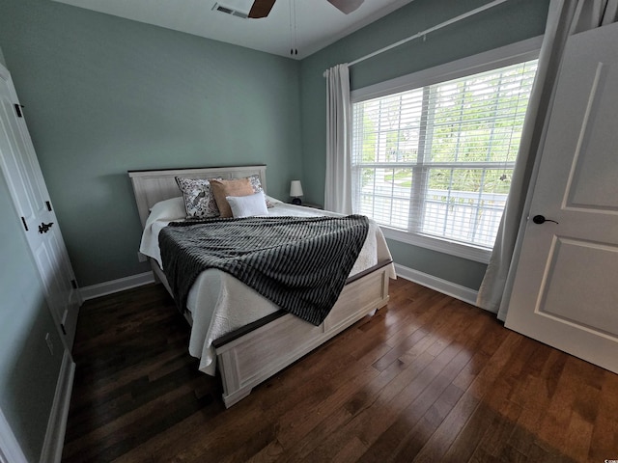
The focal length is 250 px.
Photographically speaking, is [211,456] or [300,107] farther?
[300,107]

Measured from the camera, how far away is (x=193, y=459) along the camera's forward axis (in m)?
1.16

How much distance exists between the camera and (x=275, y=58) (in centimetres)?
328

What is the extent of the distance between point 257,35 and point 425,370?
3.49m

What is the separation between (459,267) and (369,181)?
1.34 meters

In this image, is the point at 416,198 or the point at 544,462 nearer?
the point at 544,462

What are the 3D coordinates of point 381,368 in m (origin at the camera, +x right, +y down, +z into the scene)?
(0.47, 0.89, 1.64)

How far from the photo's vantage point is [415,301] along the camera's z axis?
7.82 feet

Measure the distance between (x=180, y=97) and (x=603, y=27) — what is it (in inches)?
130

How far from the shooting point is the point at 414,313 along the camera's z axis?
2.20 m

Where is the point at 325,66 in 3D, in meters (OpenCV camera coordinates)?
(0.21, -2.05, 3.14)

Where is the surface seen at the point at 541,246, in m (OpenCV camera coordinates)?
(1.59, 0.10, 1.73)

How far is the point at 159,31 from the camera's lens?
2.52 m

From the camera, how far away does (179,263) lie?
5.28ft

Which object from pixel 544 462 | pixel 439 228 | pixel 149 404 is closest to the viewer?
pixel 544 462

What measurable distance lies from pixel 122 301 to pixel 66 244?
29.0 inches

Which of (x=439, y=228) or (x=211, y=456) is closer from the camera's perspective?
(x=211, y=456)

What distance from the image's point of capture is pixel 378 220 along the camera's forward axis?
10.1ft

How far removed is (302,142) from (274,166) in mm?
586

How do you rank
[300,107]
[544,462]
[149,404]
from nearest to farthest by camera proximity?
[544,462] → [149,404] → [300,107]

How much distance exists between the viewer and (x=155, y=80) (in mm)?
2576

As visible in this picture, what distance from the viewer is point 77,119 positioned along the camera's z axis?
2.29m

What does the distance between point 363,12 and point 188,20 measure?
1.68 metres
